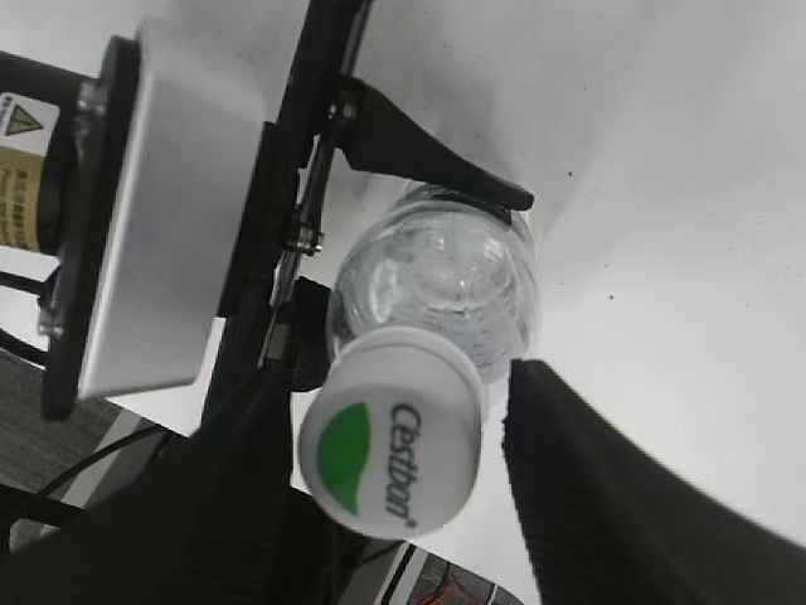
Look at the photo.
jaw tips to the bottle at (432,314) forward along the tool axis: 0.038 metres.
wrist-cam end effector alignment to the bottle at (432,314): Right 0.009 metres, up 0.001 metres.
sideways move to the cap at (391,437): Left 0.002 metres.
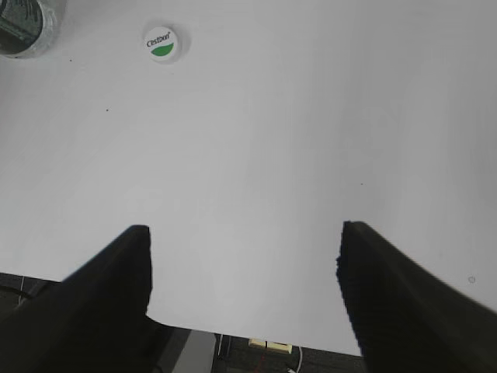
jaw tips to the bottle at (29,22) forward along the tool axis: 0.236 metres.
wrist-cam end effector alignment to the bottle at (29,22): Left 0.170 metres, up 0.055 metres.
